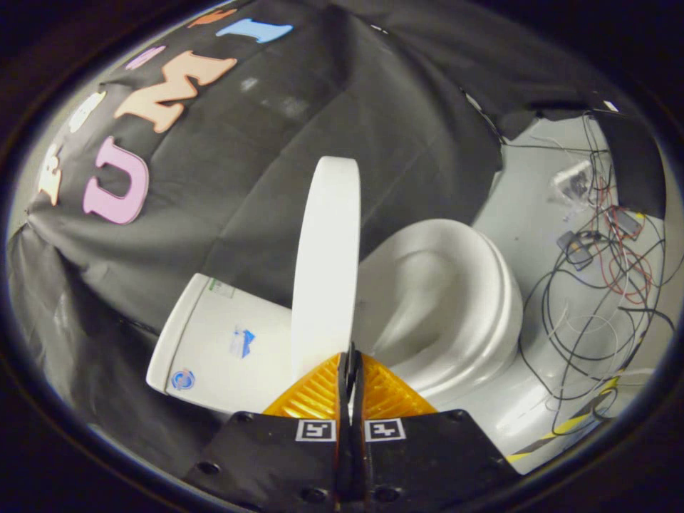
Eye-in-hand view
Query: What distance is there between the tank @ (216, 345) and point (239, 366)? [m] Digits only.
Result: 0.062
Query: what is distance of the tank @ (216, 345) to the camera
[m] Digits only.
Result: 0.371
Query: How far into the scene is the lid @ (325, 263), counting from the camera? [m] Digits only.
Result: 0.133
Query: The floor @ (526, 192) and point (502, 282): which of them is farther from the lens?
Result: floor @ (526, 192)
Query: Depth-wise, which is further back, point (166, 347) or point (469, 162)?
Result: point (469, 162)
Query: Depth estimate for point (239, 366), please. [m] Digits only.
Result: 0.363
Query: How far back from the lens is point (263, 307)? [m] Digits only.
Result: 0.524
